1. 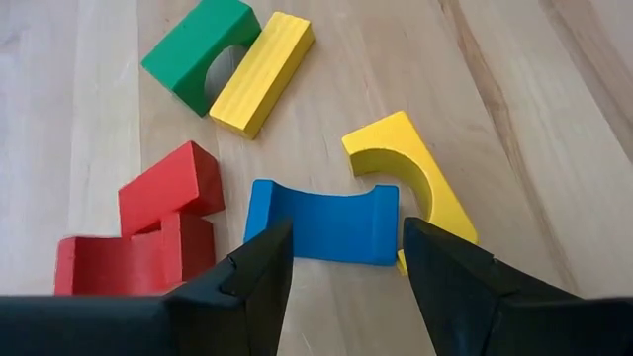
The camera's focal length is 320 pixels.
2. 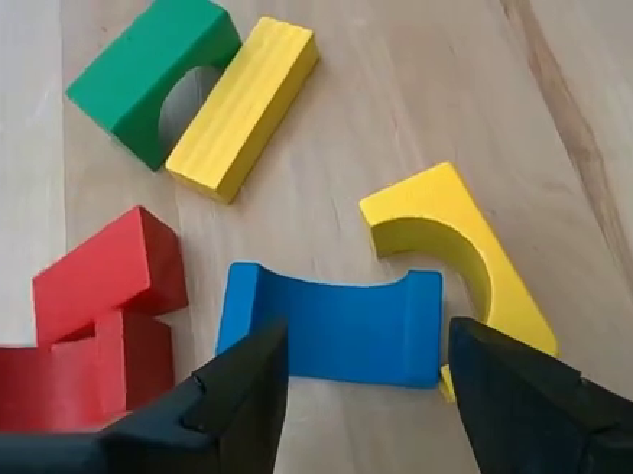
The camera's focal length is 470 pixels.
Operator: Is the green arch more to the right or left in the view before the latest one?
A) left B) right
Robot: A
